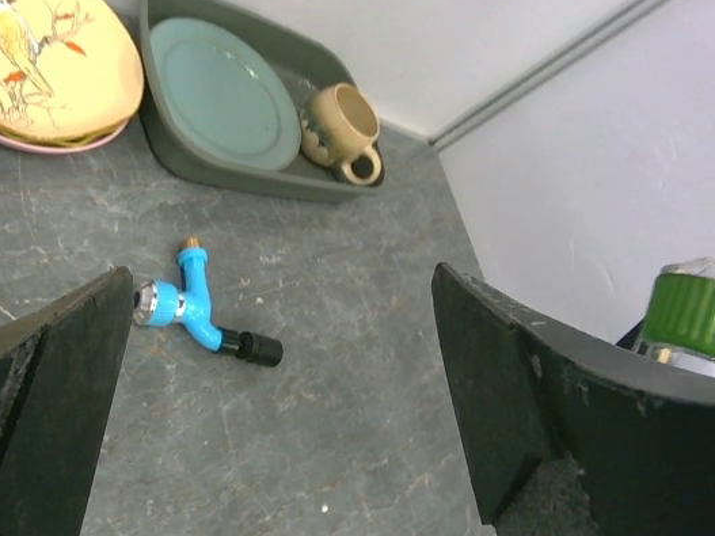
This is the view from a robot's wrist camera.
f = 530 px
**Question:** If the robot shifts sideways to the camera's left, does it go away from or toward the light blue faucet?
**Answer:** Toward.

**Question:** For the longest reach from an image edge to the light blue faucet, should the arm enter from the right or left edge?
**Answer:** Right.

